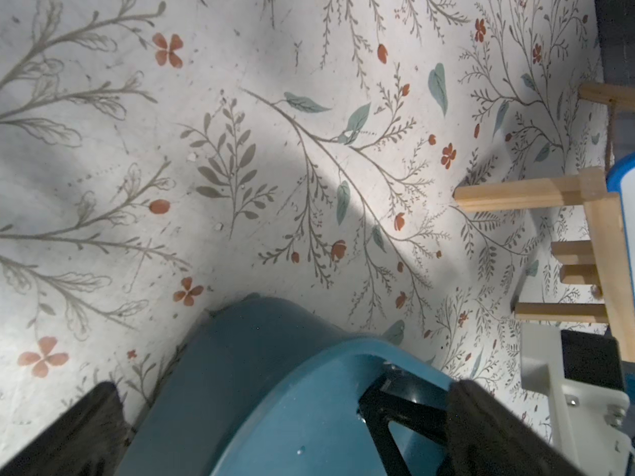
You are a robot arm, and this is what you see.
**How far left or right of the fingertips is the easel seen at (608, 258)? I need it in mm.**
Around 200 mm right.

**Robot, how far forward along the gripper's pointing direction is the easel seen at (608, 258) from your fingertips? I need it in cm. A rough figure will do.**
Something like 11 cm.

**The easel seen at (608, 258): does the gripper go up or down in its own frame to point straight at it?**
Shift down.

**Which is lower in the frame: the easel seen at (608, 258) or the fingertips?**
In the frame, the fingertips appear lower than the easel seen at (608, 258).

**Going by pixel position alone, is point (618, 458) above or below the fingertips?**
In the image, point (618, 458) is below the fingertips.

